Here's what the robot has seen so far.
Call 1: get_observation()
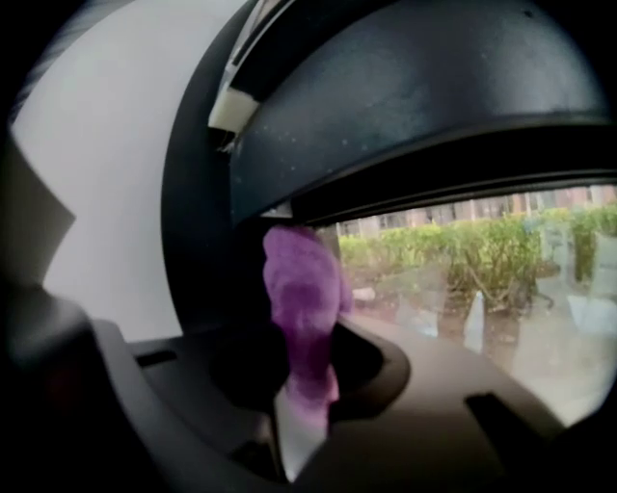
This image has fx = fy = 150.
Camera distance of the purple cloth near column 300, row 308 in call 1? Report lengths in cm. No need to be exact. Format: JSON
{"answer_cm": 8}
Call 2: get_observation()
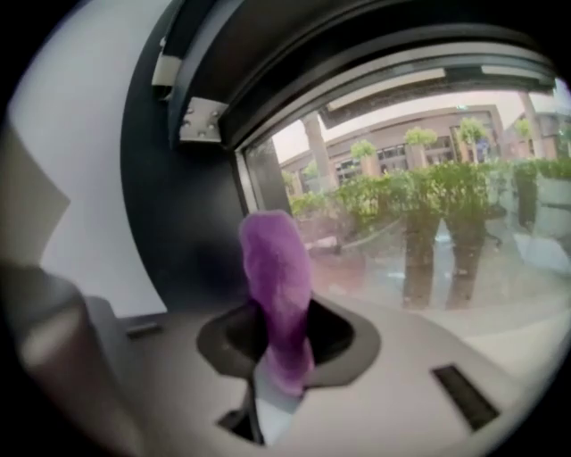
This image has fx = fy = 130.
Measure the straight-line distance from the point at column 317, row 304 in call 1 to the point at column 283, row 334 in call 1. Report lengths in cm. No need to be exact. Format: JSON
{"answer_cm": 3}
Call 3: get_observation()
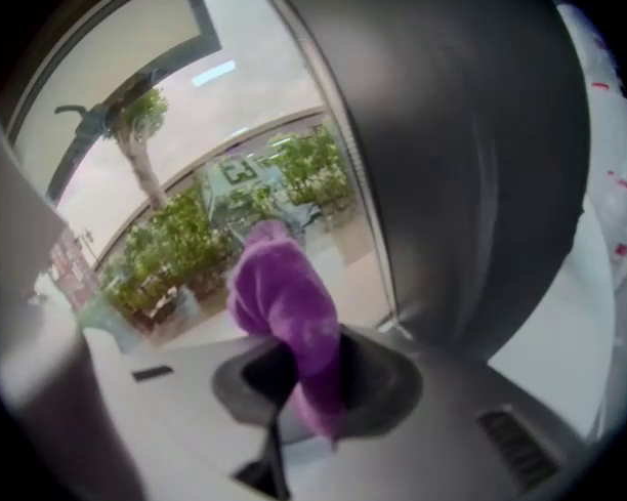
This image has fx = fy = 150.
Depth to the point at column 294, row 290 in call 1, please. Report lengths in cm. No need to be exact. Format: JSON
{"answer_cm": 8}
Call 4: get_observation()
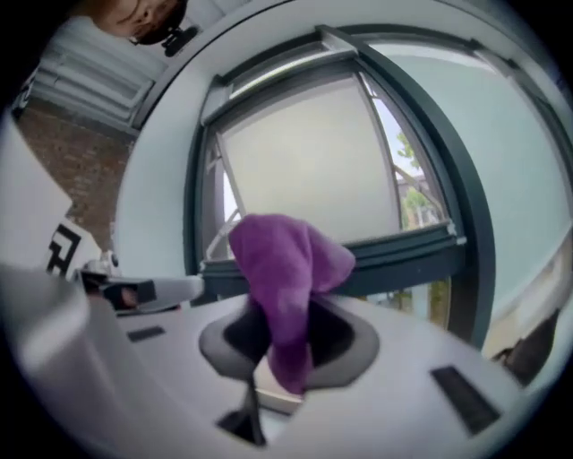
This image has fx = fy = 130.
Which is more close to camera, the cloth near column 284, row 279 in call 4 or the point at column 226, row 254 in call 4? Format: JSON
{"answer": "cloth near column 284, row 279 in call 4"}
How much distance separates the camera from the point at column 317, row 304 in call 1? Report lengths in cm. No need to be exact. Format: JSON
{"answer_cm": 8}
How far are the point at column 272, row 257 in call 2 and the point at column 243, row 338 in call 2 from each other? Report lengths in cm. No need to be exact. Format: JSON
{"answer_cm": 5}
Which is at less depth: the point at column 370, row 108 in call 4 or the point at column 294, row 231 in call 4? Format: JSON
{"answer": "point at column 294, row 231 in call 4"}
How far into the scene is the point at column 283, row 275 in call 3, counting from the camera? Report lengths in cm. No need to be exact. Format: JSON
{"answer_cm": 8}
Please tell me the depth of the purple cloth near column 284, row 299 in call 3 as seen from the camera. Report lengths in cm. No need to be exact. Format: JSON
{"answer_cm": 8}
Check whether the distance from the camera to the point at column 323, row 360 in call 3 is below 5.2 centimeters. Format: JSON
{"answer": false}
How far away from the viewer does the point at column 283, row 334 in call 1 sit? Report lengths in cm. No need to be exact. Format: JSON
{"answer_cm": 7}
